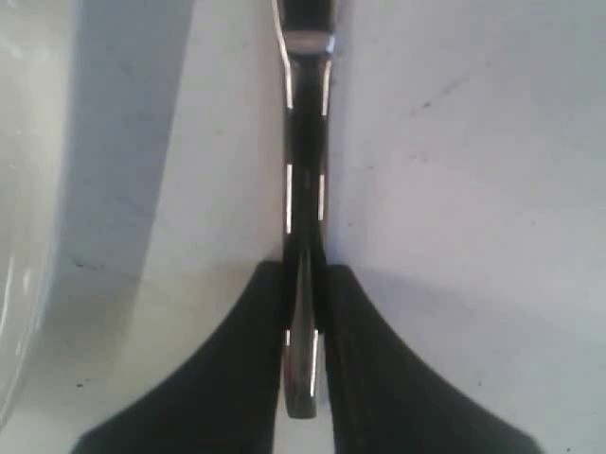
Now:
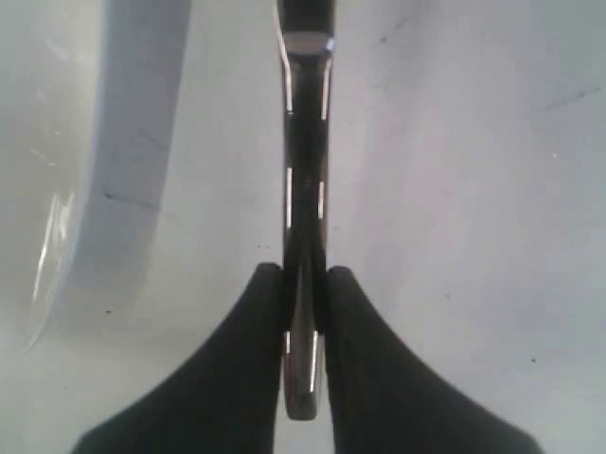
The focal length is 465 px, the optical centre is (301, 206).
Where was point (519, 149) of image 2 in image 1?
out of view
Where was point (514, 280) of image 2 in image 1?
[602, 366]
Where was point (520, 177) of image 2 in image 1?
out of view
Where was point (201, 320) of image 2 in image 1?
hidden
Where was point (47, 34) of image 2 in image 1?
out of view
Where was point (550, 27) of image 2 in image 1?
out of view
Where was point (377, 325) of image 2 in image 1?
on the gripper
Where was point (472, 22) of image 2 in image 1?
out of view
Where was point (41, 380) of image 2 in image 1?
out of view
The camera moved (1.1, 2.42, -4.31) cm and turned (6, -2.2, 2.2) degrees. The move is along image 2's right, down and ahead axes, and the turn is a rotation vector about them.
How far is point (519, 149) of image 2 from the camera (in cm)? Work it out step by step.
In image 1: out of view, so can't triangulate
Depth ≈ 13.5 cm
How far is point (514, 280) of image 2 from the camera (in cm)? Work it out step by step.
In image 1: (602, 366)
Lens distortion: small
Corrected for the turn = (602, 366) rotated by (-6, 2.2, -2.2) degrees = (649, 415)
Parallax in x = 649 - 514 = 135 px
Pixels from centre = 649 - 301 = 348 px
Depth = (focal length × move right - pixels from centre × move ahead) / parallax = (465 × 1.1 - 348 × (-4.31)) / 135 = (511.5 - (-1499.88)) / 135 = 2011.38 / 135 = 14.9 cm
